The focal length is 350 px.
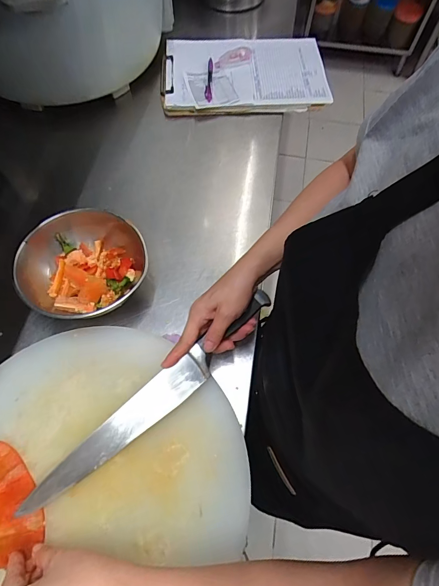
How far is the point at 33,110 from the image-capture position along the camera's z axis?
660mm

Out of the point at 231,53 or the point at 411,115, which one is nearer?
the point at 411,115

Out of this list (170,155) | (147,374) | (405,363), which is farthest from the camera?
(170,155)

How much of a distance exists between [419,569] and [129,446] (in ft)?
0.969

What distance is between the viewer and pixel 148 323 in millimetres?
503

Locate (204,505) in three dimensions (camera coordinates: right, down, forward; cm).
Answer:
(-1.6, 23.5, 38.7)

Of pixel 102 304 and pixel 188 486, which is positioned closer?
pixel 188 486

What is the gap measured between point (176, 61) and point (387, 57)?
1.837 meters

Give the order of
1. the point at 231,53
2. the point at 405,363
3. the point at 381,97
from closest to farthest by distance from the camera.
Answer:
the point at 405,363 < the point at 231,53 < the point at 381,97

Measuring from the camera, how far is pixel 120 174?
0.616m

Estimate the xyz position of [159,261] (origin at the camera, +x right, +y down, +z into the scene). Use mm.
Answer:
(-94, -49, 550)

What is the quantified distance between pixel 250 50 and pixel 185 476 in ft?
2.666

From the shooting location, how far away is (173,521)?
0.382 meters

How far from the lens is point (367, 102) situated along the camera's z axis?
1.957 meters

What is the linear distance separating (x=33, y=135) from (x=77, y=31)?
263mm

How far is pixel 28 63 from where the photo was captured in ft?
2.037

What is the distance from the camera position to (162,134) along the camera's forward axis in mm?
677

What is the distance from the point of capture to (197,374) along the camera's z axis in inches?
16.91

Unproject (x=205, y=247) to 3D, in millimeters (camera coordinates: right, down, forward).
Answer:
(-24, -74, 572)

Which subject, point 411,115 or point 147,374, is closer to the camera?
point 411,115

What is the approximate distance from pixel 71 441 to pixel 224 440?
7.09 inches

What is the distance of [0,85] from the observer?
2.229 feet

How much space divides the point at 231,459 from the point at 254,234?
409 millimetres
